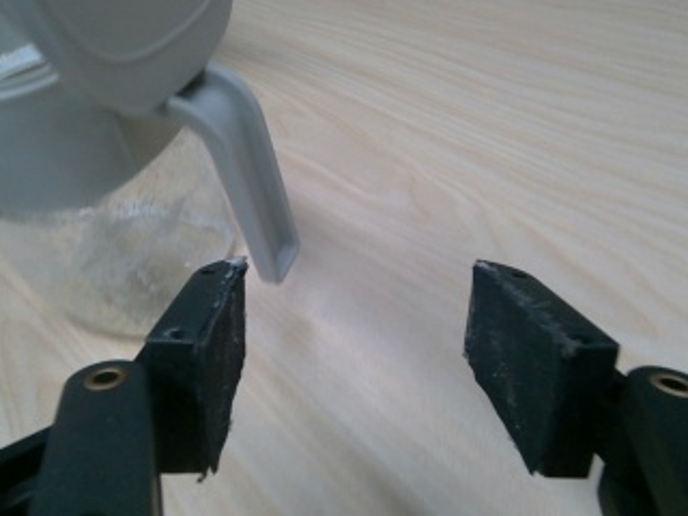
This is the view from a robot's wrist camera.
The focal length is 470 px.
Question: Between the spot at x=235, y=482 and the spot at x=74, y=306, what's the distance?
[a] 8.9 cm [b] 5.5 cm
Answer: [a]

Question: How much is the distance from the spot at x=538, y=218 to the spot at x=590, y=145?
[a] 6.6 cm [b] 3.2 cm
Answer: [a]

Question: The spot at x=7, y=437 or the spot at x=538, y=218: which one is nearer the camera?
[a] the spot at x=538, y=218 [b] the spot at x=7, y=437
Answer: [b]

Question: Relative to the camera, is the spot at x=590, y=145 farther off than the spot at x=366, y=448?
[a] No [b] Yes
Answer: [b]

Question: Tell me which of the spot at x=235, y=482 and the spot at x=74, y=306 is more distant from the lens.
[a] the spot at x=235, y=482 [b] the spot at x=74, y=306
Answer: [b]

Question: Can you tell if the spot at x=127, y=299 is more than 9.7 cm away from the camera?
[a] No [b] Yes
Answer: [b]

